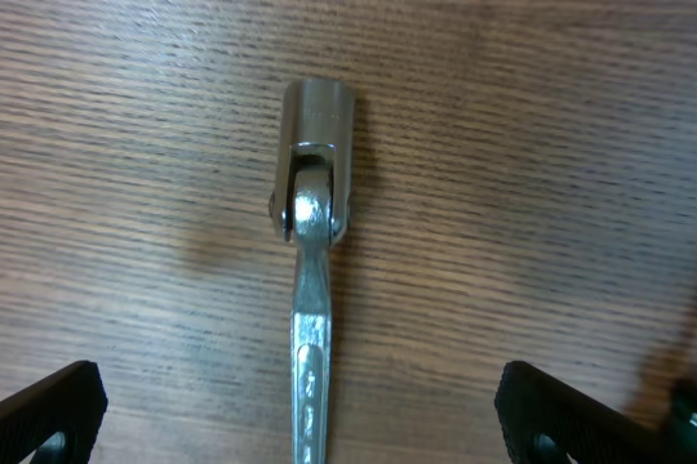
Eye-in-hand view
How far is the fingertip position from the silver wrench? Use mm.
43
